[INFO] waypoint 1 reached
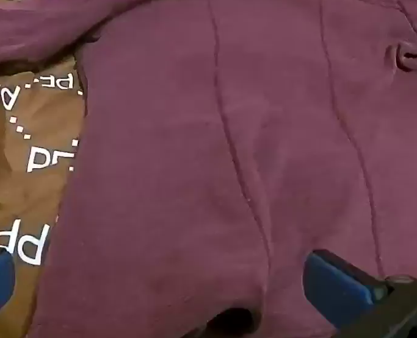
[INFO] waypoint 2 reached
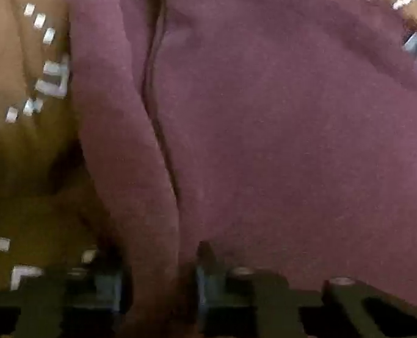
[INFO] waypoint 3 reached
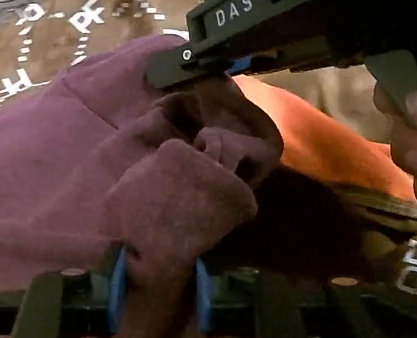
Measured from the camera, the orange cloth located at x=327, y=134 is 11.3 inches away.
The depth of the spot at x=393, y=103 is 6.3 inches.
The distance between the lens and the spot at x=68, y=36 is 16.3 inches.
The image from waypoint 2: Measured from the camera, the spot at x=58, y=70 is 7.8 inches away.
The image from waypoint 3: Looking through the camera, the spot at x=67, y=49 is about 16.1 inches away.
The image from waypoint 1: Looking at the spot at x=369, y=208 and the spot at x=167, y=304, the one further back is the spot at x=369, y=208.
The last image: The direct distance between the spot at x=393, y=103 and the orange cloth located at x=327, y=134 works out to 5.0 inches.
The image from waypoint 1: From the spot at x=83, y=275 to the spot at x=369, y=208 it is 6.9 inches.
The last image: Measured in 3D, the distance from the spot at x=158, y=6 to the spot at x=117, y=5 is 2.5 inches.
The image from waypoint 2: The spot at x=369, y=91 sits 8.7 inches from the camera.
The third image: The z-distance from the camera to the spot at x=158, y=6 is 14.5 inches.
